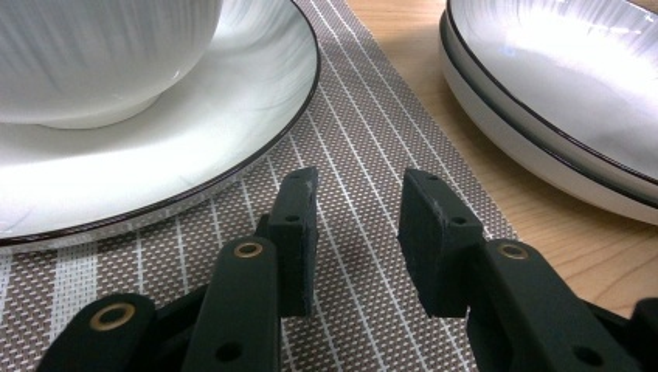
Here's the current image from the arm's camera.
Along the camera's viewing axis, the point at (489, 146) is 17.1cm out.
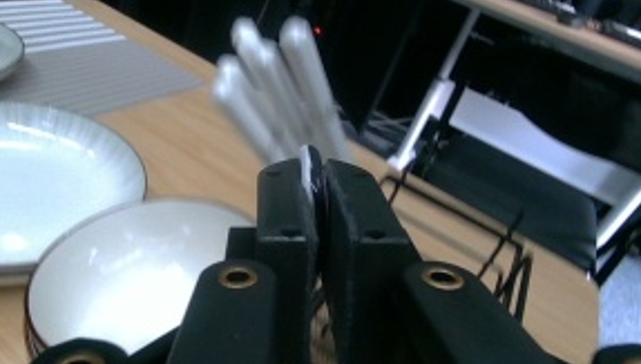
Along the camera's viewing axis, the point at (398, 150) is 203.0cm out.
